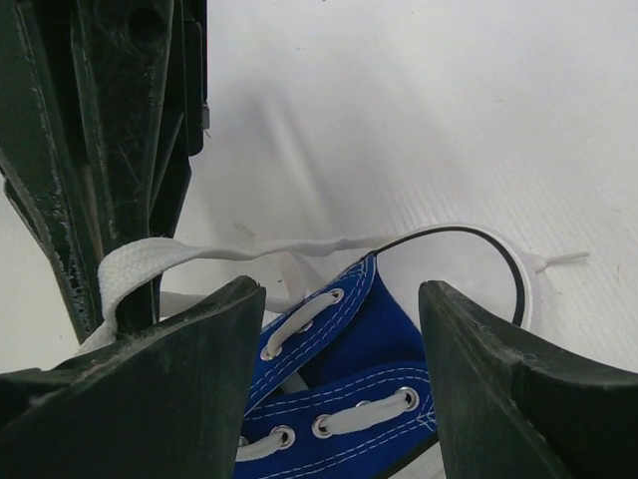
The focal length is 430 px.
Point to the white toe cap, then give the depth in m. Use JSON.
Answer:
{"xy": [482, 254], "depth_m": 0.207}

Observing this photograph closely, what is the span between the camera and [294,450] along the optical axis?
168 mm

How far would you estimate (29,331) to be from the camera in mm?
289

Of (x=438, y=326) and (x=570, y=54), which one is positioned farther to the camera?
(x=570, y=54)

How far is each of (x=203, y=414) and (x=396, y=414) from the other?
9.8 centimetres

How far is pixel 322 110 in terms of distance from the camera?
278 mm

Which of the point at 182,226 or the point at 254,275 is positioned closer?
the point at 254,275

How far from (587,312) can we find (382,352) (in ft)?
0.30

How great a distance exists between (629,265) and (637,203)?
32 mm

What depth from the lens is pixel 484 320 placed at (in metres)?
0.10

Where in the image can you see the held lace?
(131,264)

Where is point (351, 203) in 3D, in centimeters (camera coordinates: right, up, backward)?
(1.9, 2.1, -24.4)

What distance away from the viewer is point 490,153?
0.23 m

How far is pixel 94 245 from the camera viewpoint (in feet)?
0.31

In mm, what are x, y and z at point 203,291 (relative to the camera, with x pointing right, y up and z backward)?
(-66, -30, -254)

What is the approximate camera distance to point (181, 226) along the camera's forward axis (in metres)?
0.28

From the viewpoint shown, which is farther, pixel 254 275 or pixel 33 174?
pixel 254 275

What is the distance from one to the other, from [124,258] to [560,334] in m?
0.18

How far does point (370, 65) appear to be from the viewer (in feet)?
0.92
